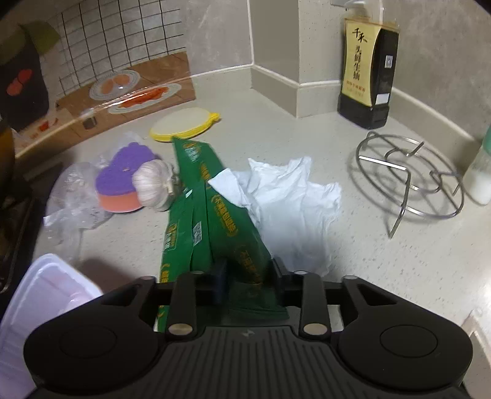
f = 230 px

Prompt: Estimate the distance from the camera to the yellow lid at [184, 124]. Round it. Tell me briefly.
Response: Looks like 35 centimetres.

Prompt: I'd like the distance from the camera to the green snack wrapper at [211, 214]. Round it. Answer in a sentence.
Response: I'd say 19 centimetres.

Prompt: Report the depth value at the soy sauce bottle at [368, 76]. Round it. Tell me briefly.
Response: Somewhere near 26 centimetres.

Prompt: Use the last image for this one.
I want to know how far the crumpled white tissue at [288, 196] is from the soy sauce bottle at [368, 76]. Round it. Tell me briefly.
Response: Close to 24 centimetres.

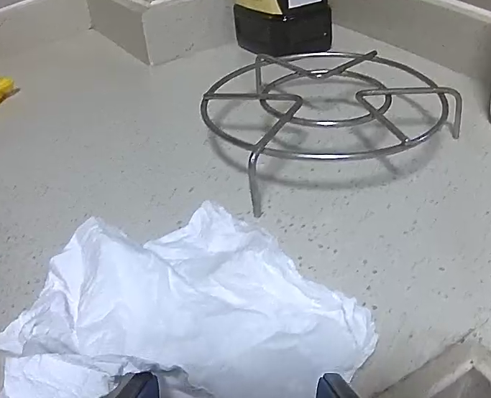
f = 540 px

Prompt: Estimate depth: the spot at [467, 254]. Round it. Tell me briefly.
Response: 24 centimetres or so.

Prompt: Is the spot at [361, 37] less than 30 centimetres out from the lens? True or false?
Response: False.

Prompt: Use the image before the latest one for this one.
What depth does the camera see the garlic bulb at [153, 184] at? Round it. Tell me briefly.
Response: 20 centimetres, roughly.

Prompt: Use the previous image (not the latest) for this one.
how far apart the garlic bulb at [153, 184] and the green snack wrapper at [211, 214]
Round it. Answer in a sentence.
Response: I'd say 7 centimetres.

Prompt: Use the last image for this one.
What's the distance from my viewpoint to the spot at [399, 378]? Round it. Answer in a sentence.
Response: The camera is 19 centimetres from the spot at [399, 378].

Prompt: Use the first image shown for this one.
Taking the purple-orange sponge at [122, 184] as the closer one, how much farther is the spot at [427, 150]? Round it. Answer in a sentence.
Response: The gap is 6 centimetres.

